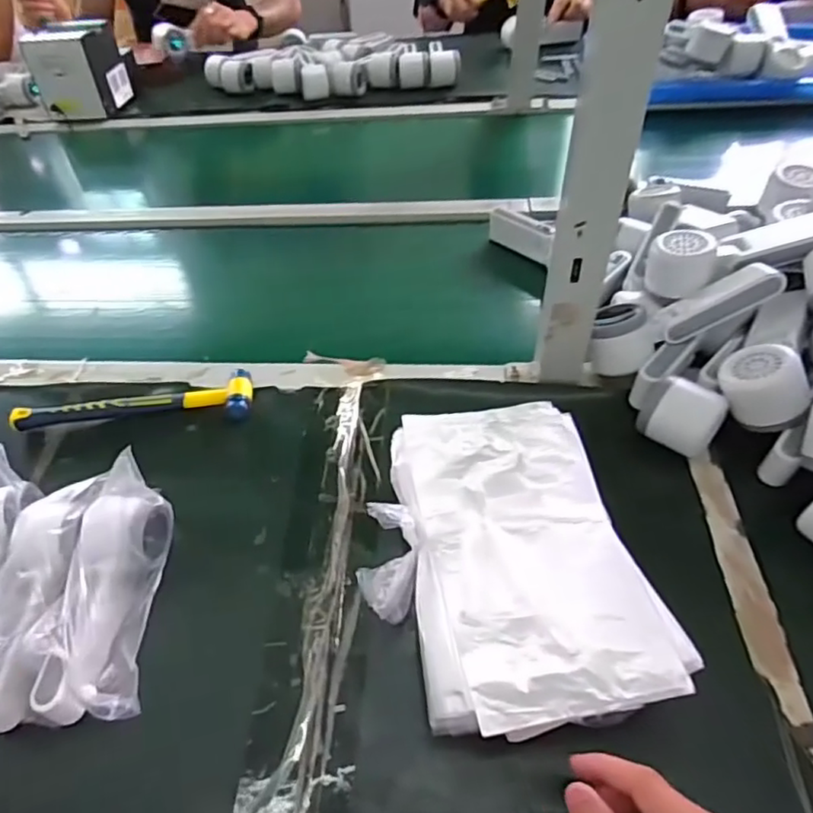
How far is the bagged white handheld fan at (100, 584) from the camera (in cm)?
46.2
